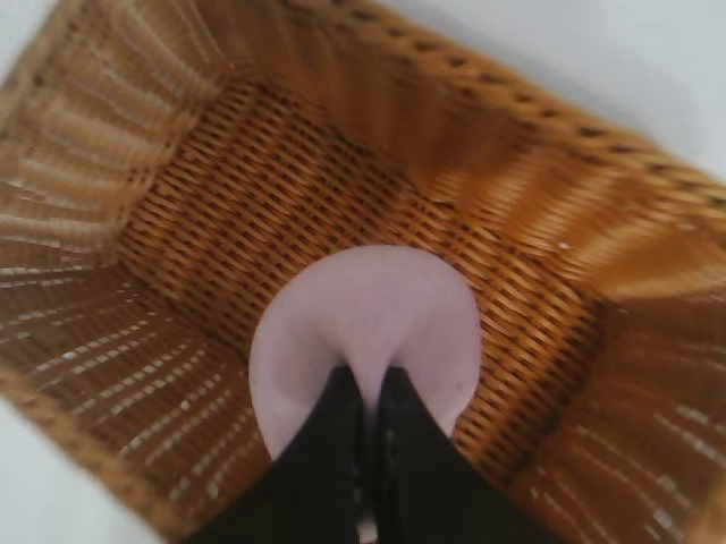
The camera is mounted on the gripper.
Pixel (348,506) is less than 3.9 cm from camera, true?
no
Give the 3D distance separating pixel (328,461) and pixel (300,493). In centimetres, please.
approx. 0.9 cm
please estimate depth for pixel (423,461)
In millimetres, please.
approx. 83 mm
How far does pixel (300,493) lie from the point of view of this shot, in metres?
approx. 0.074 m
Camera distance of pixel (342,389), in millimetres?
approx. 106 mm
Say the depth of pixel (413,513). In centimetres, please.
approx. 7.1 cm
